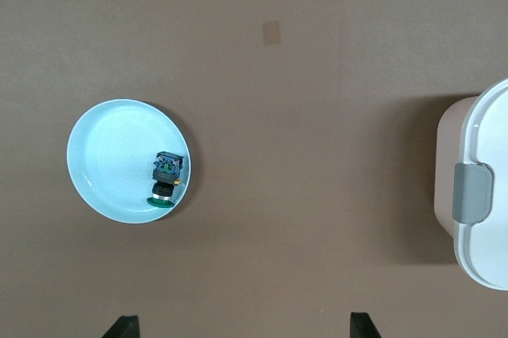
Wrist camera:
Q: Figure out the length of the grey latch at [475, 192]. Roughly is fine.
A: 64 mm.
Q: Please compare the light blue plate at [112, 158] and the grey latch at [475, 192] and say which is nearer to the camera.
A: The grey latch.
